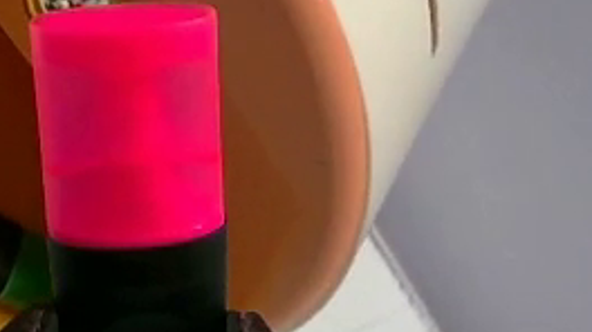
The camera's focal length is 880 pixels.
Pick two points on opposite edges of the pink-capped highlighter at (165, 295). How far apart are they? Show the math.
Actual size ≈ 2.7 cm
Endpoints: (53, 300), (226, 293)
Size in pixels = √((226 - 53)² + (300 - 293)²) = 173 px
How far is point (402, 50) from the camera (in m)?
0.214
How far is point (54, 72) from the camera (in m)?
0.122
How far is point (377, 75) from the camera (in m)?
0.200
